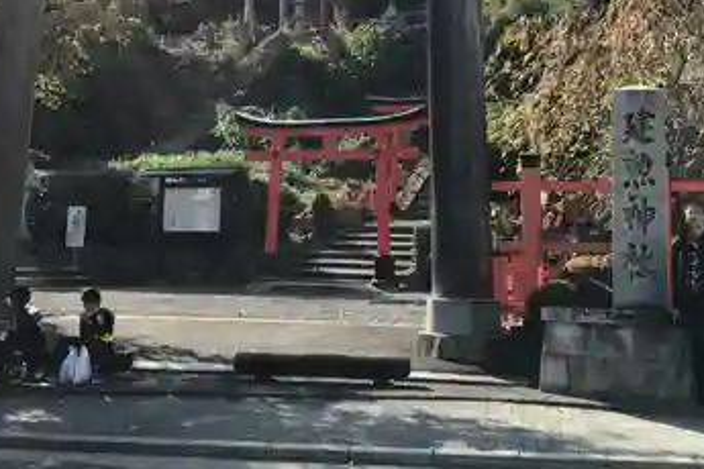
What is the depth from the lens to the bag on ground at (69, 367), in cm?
1042.2
